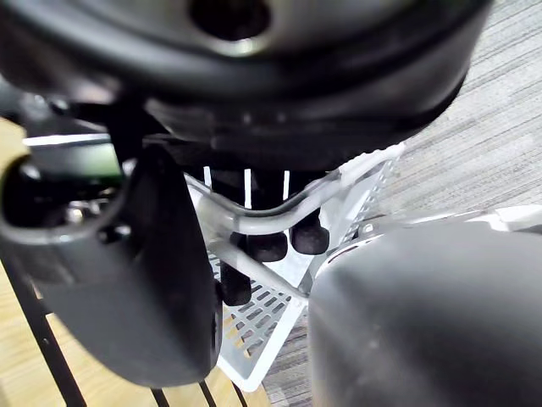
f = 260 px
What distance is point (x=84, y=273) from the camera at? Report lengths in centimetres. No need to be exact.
approximately 5 centimetres
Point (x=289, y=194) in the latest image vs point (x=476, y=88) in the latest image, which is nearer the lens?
point (x=289, y=194) in the latest image
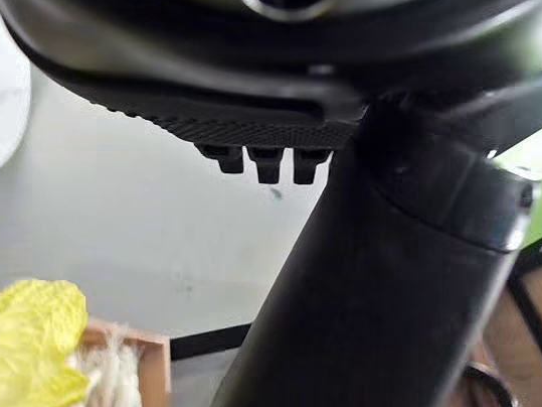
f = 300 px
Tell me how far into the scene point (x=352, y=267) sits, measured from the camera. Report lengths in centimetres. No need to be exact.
approximately 6 centimetres
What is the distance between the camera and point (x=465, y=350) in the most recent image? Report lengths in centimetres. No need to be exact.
approximately 6 centimetres
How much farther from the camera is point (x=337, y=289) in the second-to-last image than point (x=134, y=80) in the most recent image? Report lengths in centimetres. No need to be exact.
6 centimetres
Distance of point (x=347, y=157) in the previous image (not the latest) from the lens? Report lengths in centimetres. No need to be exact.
approximately 7 centimetres
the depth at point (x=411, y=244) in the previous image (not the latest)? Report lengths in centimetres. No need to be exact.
approximately 12 centimetres
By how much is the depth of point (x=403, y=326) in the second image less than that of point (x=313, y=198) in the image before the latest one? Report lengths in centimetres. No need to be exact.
4 centimetres
